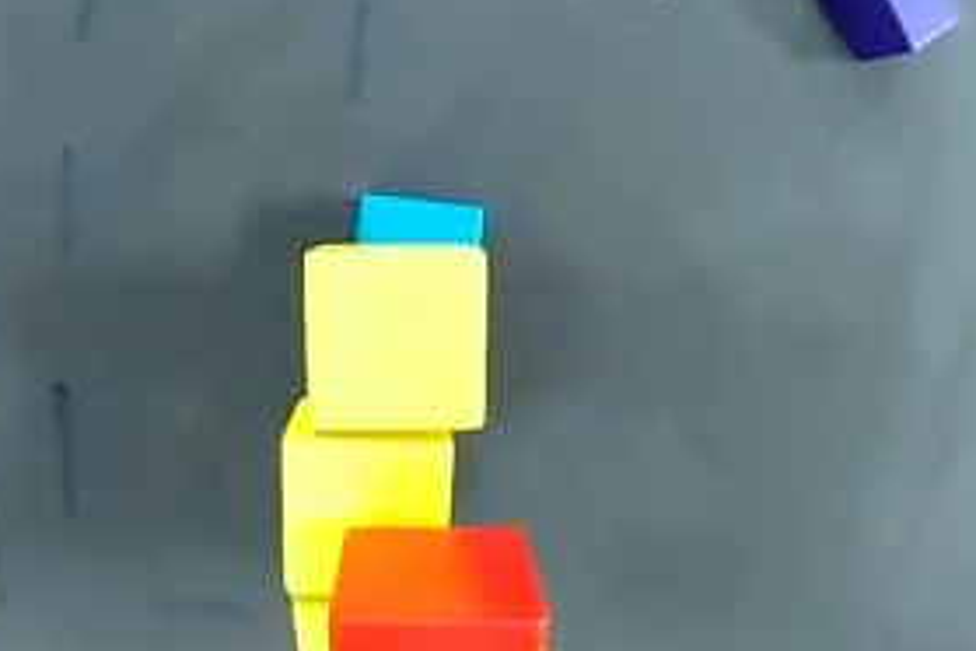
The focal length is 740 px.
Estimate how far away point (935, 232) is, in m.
0.214
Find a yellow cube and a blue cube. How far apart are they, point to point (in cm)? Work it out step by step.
Yellow cube: at (393, 309), depth ~ 12.0 cm
Blue cube: at (386, 218), depth ~ 19.7 cm
Offset in the image plane ~ 3.5 cm
Depth offset = 19.7 - 12.0 = 7.7 cm
Total distance = sqrt(offset in the image plane**2 + depth offset**2) = sqrt(3.5**2 + 7.7**2) = 8.5 cm
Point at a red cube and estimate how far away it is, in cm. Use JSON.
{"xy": [442, 607], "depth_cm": 10.2}
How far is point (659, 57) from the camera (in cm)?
19.7
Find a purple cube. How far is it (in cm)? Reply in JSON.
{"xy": [893, 1], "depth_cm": 16.5}
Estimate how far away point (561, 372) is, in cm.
21.7
